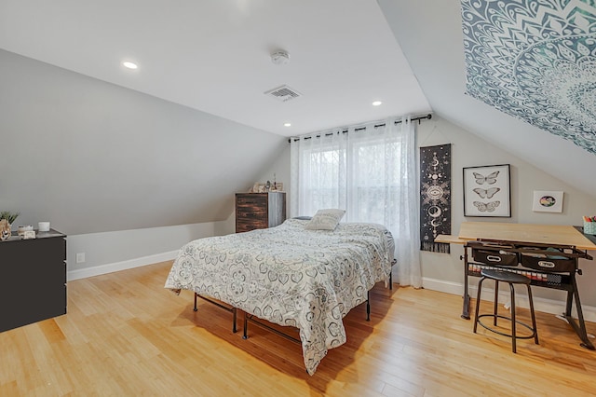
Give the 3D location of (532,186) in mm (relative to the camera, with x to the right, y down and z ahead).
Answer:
(2636, -131, 2766)

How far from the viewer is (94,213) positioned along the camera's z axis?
3.61 metres

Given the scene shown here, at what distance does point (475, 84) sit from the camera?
1.66 m

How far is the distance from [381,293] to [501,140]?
2.24 meters

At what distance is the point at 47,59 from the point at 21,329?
2.48 meters

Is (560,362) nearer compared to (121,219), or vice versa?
(560,362)

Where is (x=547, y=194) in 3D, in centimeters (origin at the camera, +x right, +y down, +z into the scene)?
(273, -5, 269)

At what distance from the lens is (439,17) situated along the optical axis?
3.86 ft

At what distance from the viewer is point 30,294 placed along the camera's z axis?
2512 mm

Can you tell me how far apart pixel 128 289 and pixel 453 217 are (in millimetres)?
4416

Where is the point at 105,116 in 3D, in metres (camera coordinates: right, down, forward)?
(-2.07, -0.89, 2.65)

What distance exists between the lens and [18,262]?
96.7 inches

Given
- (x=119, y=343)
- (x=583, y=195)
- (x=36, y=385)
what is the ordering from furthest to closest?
(x=583, y=195), (x=119, y=343), (x=36, y=385)

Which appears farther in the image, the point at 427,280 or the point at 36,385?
the point at 427,280

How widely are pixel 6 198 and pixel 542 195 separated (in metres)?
5.96

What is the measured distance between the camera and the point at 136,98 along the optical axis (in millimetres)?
2676

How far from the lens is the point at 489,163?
2.99 meters

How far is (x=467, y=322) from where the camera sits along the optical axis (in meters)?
2.46

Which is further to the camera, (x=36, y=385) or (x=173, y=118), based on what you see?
(x=173, y=118)

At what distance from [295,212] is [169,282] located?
2.36 m

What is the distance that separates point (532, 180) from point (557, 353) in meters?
1.74

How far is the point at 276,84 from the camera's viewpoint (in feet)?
8.04

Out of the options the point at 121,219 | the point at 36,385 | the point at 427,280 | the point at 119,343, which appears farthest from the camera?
the point at 121,219
